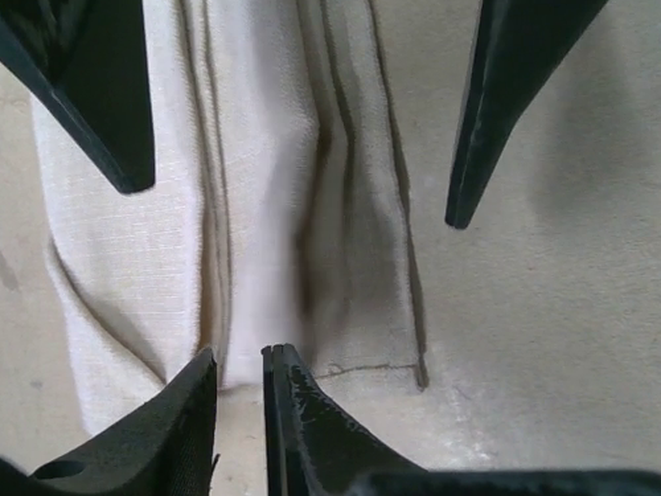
camera to the spot at (15, 221) distance pls
Tell me briefly.
Answer:
The spot at (15, 221) sits 285 millimetres from the camera.
Would you say the spot at (165, 232) or the spot at (323, 445) is farther from the camera? Answer in a sentence.
Answer:
When the spot at (165, 232) and the spot at (323, 445) are compared by camera distance, the farther is the spot at (165, 232).
i need the depth for the spot at (489, 385)
Answer in a sentence.
Answer:
In this image, the depth of the spot at (489, 385) is roughly 173 millimetres.
How far off is the spot at (131, 230) from whoever took this picture? Answer in a sentence.
Answer:
From the lens, the spot at (131, 230) is about 222 millimetres away.
Measure the straight-line distance from the spot at (323, 445) to the spot at (15, 221). Answer in a sentence.
Answer:
The distance separating the spot at (323, 445) and the spot at (15, 221) is roughly 262 millimetres.
If you stretched a string from the spot at (431, 396) straight to the spot at (499, 294), how long would it be? Answer in a sentence.
Answer:
The real-world distance between the spot at (431, 396) and the spot at (499, 294) is approximately 39 millimetres.
Compute the norm of the vector from the spot at (165, 232) to the spot at (489, 385). Answer in a sentence.
Answer:
The distance separating the spot at (165, 232) and the spot at (489, 385) is roughly 127 millimetres.
